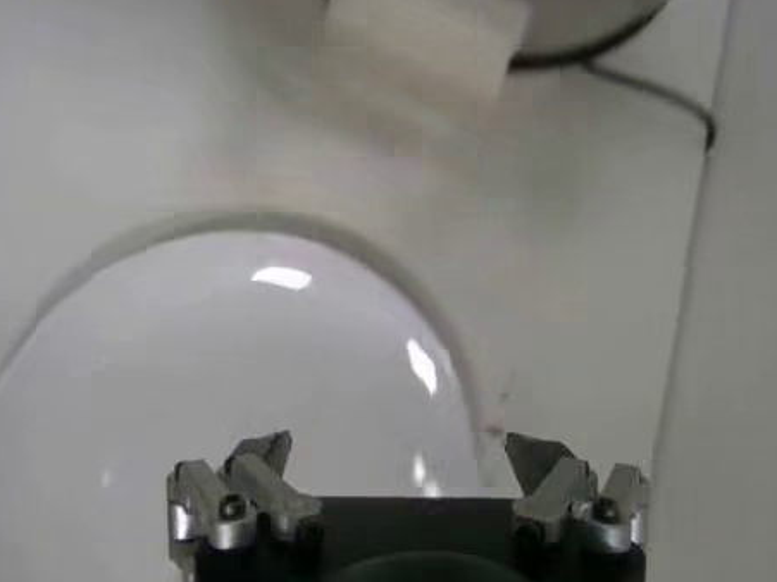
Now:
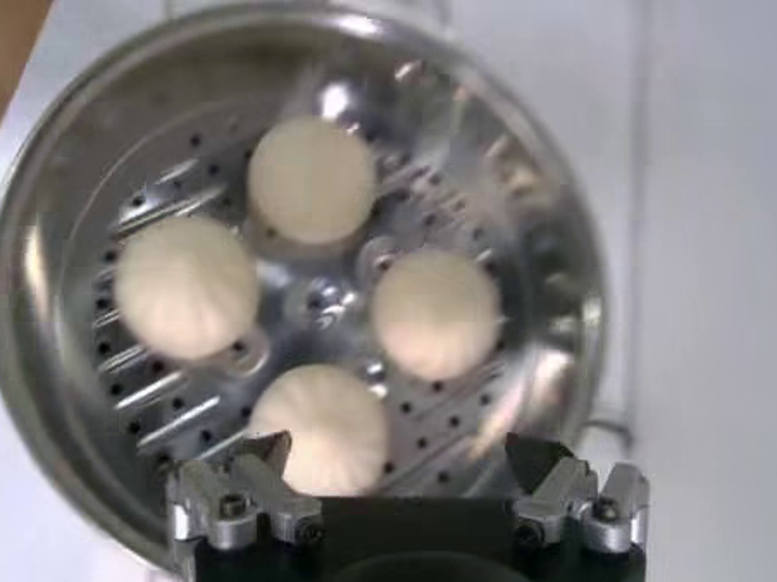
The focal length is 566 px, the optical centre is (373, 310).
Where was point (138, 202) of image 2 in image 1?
out of view
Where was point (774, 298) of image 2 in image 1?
out of view
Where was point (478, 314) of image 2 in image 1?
out of view
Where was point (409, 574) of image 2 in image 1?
on the gripper
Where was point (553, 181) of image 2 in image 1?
out of view
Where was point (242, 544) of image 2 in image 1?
on the gripper
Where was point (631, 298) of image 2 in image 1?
out of view
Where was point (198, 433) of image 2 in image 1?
out of view
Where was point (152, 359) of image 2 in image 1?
out of view
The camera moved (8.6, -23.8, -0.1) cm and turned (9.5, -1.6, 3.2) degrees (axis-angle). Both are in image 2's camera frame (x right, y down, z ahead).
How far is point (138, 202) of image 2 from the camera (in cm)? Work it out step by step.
Same point in image 1: out of view, so can't triangulate
Depth by eye: about 33.1 cm
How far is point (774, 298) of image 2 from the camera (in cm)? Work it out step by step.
Same point in image 1: out of view, so can't triangulate
Depth by eye: about 41.0 cm
